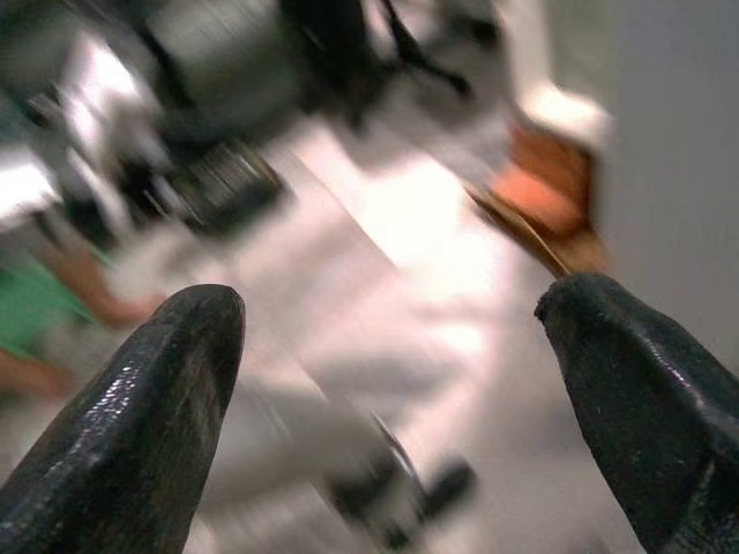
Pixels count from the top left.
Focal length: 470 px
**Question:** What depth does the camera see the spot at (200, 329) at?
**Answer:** 7.8 centimetres

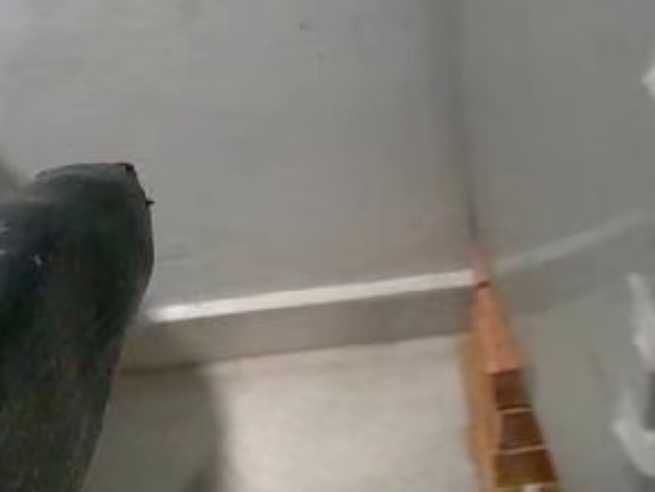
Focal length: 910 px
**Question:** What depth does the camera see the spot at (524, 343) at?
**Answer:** 72.5 centimetres

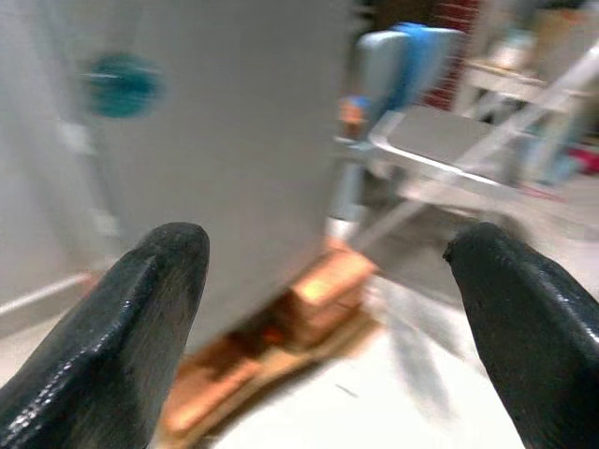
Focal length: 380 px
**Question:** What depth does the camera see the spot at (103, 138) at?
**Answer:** 38.9 centimetres

